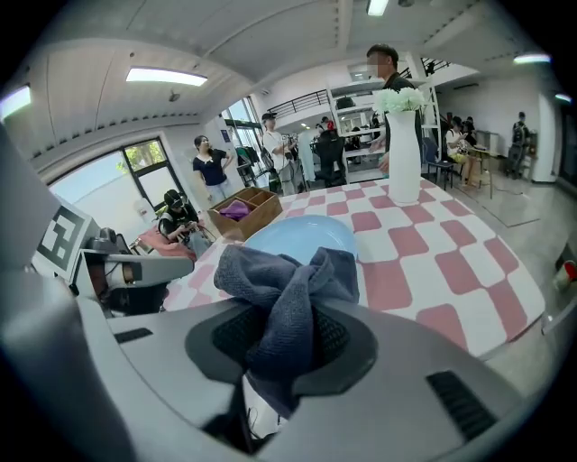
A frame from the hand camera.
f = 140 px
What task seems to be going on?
The gripper seems to be moving a dark cloth at the table.
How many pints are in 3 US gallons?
24 pints
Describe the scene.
A gripper holds a bunched dark blue-grey cloth over a table with a pink and white checkered top. On the table are a light-blue plate, a brown compartment box with something purple in it, and a white vase of pale flowers. Several people are standing or sitting around the bright, white-walled room behind it.
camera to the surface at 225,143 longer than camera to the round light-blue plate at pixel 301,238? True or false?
True
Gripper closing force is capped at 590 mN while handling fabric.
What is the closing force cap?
590 mN
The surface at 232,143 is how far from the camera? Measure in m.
4.00 m
